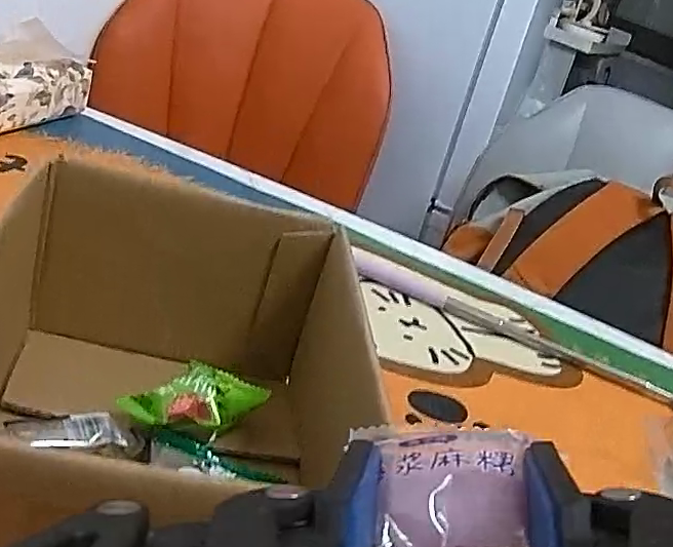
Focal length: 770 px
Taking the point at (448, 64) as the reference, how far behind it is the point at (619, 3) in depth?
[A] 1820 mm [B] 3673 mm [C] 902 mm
[A]
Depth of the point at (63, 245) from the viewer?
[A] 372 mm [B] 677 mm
[A]
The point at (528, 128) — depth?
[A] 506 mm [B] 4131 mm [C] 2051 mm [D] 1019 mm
[D]
